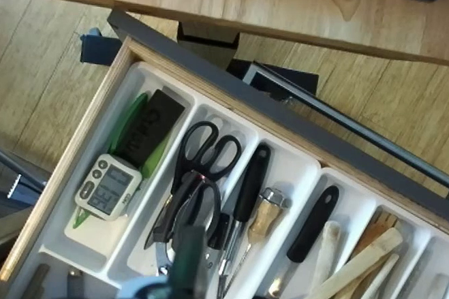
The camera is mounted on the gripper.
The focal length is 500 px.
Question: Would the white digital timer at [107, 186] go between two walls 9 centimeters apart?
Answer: Yes.

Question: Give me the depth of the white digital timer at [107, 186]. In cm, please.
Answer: 66.6 centimeters.

